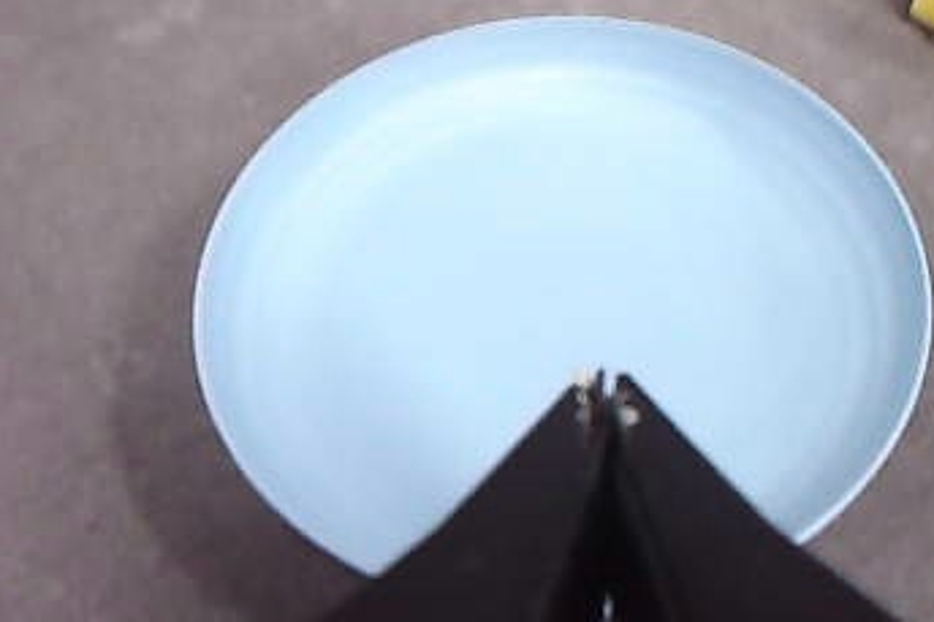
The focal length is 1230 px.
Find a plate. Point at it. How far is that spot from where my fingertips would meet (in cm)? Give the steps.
Where the fingertips would meet: pixel (604, 416), depth ≈ 13.3 cm
Plate: pixel (509, 207), depth ≈ 38.3 cm
Ahead = object depth − fingertip depth = 38.3 − 13.3 = 25.0 cm
Right of the fingertips ≈ -3.0 cm
Down from the fingertips ≈ -1.4 cm
Straight-line distance = √(ahead² + right² + down²) = √(25.0² + (-3.0)² + (-1.4)²) = 25.2 cm
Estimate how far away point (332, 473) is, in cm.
32.0
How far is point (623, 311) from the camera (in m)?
0.359
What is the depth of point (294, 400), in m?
0.336
